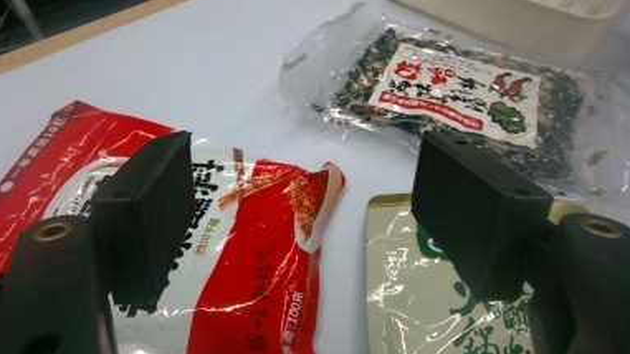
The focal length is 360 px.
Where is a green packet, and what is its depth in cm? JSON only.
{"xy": [435, 330], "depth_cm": 17.8}
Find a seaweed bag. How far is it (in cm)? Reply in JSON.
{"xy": [392, 78], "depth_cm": 29.9}
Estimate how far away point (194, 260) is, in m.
0.20
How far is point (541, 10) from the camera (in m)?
0.30
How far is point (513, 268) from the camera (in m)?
0.08
